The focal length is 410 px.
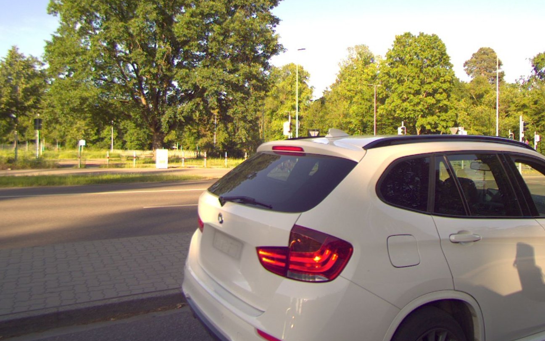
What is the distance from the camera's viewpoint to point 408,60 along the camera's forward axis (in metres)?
74.8

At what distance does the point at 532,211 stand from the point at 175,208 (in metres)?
7.11

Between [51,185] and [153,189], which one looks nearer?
[153,189]

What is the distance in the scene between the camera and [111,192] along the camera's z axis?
11.5 meters

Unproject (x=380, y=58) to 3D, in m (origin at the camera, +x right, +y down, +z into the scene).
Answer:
(19.15, -18.99, 71.27)

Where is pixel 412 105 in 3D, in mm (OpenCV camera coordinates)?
(23145, -10247, 66872)

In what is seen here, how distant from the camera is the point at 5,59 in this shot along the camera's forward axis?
23.1 m

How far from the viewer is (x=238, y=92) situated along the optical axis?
31969 millimetres

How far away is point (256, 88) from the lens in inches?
1443

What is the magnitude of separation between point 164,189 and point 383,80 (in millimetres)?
66385

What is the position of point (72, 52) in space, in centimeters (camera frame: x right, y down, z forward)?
(-1586, -899, 3290)

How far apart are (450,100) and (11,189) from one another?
67193 millimetres

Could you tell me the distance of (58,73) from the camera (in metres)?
33.4

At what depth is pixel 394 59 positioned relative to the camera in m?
69.6

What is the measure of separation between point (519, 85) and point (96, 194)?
221 feet

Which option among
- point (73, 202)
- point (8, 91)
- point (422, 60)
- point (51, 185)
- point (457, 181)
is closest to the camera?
point (457, 181)

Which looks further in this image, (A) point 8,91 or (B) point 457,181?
(A) point 8,91

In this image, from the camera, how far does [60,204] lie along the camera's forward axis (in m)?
9.35

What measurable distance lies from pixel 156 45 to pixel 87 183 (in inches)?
741

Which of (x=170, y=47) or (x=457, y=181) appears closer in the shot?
(x=457, y=181)

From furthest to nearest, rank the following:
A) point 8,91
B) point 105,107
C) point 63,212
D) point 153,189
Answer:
1. point 105,107
2. point 8,91
3. point 153,189
4. point 63,212

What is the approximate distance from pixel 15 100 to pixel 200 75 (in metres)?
12.0

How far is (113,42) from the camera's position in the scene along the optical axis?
31850 mm
